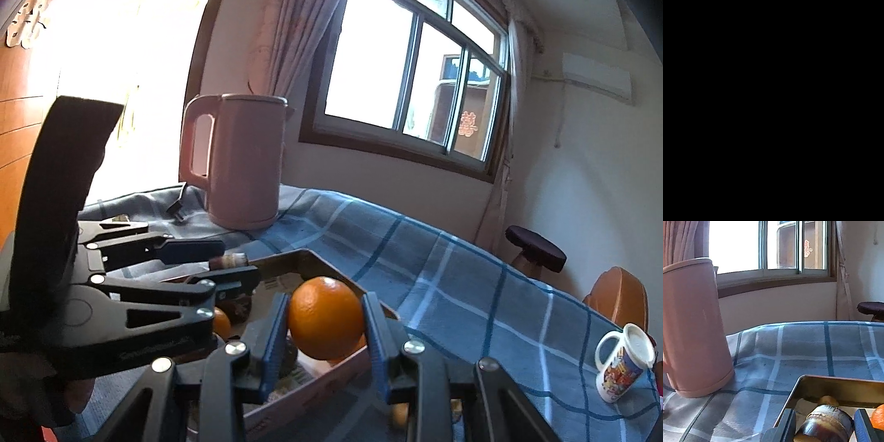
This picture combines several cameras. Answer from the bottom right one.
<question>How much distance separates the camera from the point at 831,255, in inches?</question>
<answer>86.4 inches</answer>
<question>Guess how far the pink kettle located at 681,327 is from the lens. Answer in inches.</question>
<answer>10.8 inches</answer>
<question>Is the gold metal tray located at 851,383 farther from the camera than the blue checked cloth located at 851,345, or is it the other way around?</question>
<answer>the blue checked cloth</answer>
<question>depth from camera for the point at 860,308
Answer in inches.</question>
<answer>76.7 inches</answer>
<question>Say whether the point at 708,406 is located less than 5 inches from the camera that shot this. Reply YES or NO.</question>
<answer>NO</answer>
